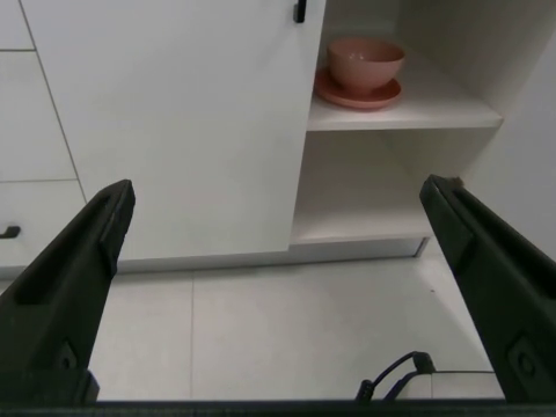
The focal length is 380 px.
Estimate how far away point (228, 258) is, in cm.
87.5
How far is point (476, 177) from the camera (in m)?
0.751
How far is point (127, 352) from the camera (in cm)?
74.2
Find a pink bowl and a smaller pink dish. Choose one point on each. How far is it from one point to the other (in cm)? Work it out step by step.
Pink bowl: pixel (353, 67), depth: about 66.4 cm
Smaller pink dish: pixel (382, 96), depth: about 68.1 cm
Gap across the image: about 7.3 cm
Depth gap = 68.1 - 66.4 = 1.7 cm
Straight-line distance = sqrt(gap across the image^2 + depth gap^2) = sqrt(7.3^2 + 1.7^2) = 7.5 cm
